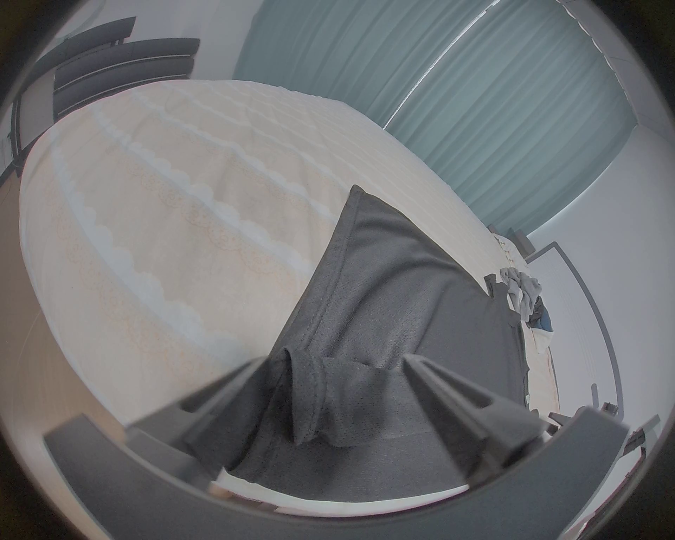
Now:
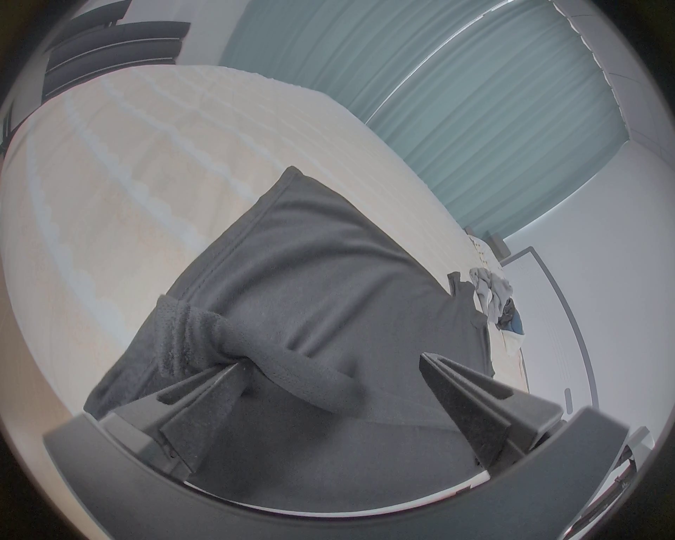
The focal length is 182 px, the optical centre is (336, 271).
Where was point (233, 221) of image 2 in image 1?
[326, 243]
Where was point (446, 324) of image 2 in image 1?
[490, 325]
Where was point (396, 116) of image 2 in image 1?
[414, 118]
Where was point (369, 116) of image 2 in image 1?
[387, 120]
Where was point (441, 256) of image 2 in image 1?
[476, 259]
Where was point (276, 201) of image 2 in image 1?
[354, 221]
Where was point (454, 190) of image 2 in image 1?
[475, 188]
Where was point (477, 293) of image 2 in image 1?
[509, 293]
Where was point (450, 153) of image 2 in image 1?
[469, 152]
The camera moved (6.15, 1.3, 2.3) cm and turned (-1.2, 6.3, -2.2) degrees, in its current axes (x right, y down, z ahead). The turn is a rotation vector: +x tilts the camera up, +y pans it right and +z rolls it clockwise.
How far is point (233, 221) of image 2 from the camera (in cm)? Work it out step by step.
Same point in image 1: (326, 243)
Lens distortion: too large to triangulate
Estimated depth ≈ 14.0 cm
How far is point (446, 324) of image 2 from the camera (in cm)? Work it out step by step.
Same point in image 1: (490, 325)
Lens distortion: too large to triangulate
Estimated depth ≈ 27.4 cm
